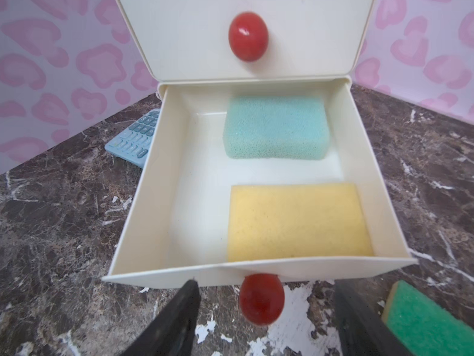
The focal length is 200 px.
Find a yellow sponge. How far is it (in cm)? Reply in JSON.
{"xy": [288, 221], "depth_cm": 17.4}
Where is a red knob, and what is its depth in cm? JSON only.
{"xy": [247, 32], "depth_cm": 15.5}
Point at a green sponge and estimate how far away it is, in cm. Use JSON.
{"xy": [427, 330], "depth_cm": 18.2}
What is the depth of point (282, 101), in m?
0.237
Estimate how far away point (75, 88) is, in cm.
42.2
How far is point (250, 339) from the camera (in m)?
0.198
